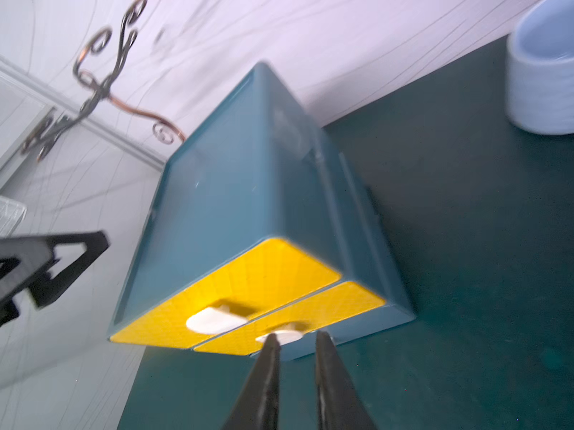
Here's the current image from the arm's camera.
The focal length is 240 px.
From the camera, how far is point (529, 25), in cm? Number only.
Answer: 22.4
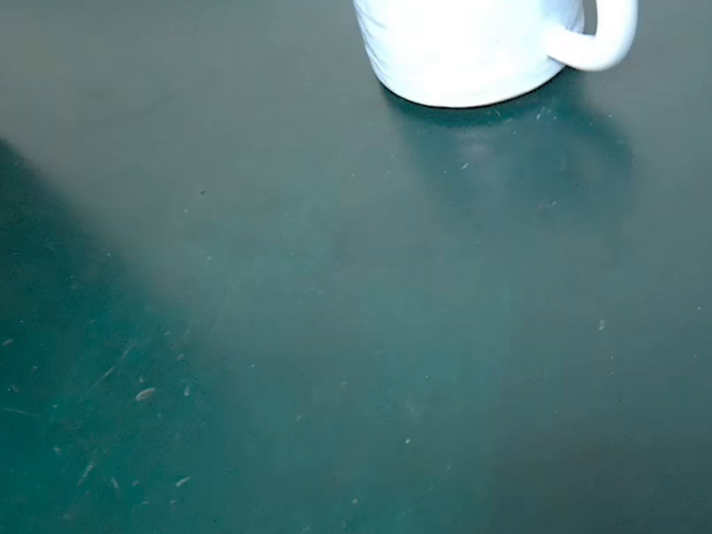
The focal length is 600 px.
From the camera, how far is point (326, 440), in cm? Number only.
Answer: 19.5
